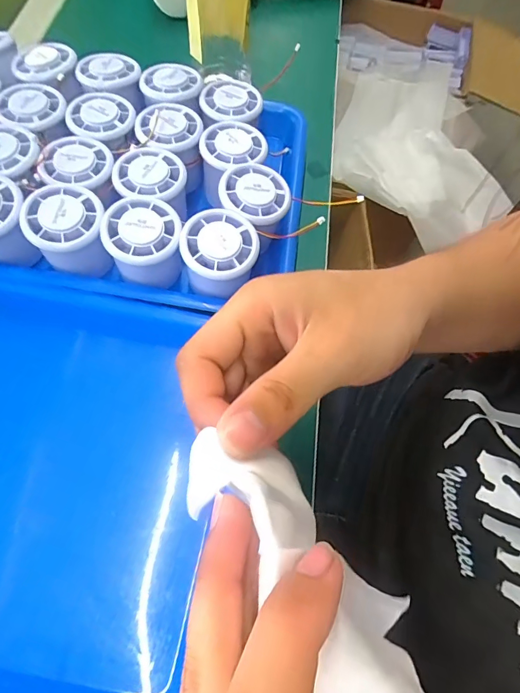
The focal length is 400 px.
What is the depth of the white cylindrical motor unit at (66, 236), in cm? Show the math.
Endpoints: (19, 219), (102, 219)
Real size: about 6.2 cm
Size in pixels = 102 - 19 = 83 px
Distance from the camera = focal length * real size / size in pixels = 400 * 6.2 / 83 = 29.9 cm
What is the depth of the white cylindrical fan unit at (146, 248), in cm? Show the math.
Endpoints: (142, 197), (142, 284)
Real size: about 6.6 cm
Size in pixels = 284 - 197 = 87 px
Distance from the camera = focal length * real size / size in pixels = 400 * 6.6 / 87 = 30.3 cm
